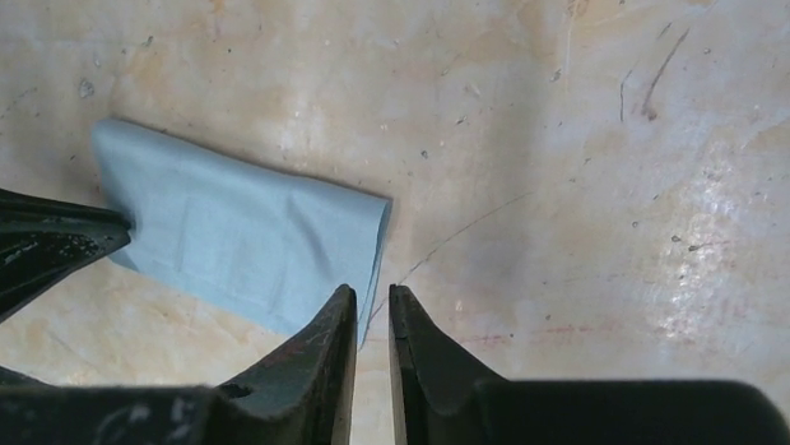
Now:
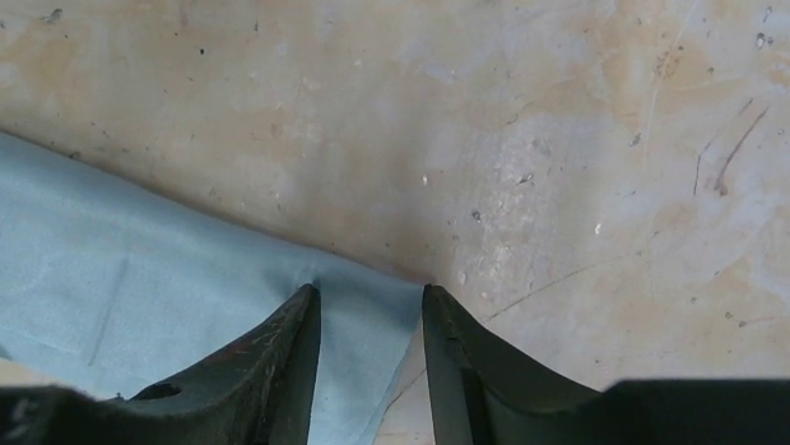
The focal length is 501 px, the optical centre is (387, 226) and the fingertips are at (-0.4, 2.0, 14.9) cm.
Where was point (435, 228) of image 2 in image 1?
[393, 167]
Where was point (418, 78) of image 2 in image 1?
[370, 48]
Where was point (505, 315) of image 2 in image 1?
[456, 240]
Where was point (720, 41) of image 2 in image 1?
out of view
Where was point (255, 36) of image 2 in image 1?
[260, 34]
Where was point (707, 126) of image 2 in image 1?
[626, 55]
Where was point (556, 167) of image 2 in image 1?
[486, 108]
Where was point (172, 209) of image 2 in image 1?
[218, 161]
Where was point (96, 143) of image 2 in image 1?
[174, 121]
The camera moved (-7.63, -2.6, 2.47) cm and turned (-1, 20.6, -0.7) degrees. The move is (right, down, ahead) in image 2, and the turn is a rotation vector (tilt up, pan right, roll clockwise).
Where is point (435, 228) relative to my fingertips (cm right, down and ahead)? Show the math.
Match in image 1: (393, 167)
Lens distortion: small
Without the rotation = (393, 167) rotated by (1, -20.6, 0.7) degrees = (206, 153)
Disparity in x = 206 − 435 = -229 px
Pixels from centre = 206 − 387 = -181 px
Depth = (focal length × move right − pixels from centre × move ahead) ÷ disparity = (501 × (-7.63) − (-181) × 2.47) ÷ (-229) = (-3822.63 − (-447.07)) ÷ (-229) = -3375.56 ÷ (-229) = 14.7 cm
Right of the camera = (x − centre x) × depth ÷ focal length = (435 − 387) × 14.7 ÷ 501 = 1.4 cm
Down from the camera = (y − centre y) × depth ÷ focal length = (228 − 226) × 14.7 ÷ 501 = 0.1 cm
Offset = (right, down, depth) − fingertips = (1.4, 0.1, 14.7) − (-0.4, 2.0, 14.9) = (1.8, -1.9, -0.2) cm
Between the fingers? maybe
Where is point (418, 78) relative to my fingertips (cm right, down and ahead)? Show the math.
Match in image 1: (370, 48)
Lens distortion: small
Without the rotation = (370, 48) rotated by (1, -20.6, 0.7) degrees = (181, 22)
Disparity in x = 181 − 418 = -237 px
Pixels from centre = 181 − 387 = -206 px
Depth = (focal length × move right − pixels from centre × move ahead) ÷ disparity = (501 × (-7.63) − (-206) × 2.47) ÷ (-237) = (-3822.63 − (-508.82)) ÷ (-237) = -3313.81 ÷ (-237) = 14.0 cm
Right of the camera = (x − centre x) × depth ÷ focal length = (418 − 387) × 14.0 ÷ 501 = 0.9 cm
Down from the camera = (y − centre y) × depth ÷ focal length = (78 − 226) × 14.0 ÷ 501 = -4.1 cm
Offset = (right, down, depth) − fingertips = (0.9, -4.1, 14.0) − (-0.4, 2.0, 14.9) = (1.3, -6.1, -0.9) cm
Between the fingers? no
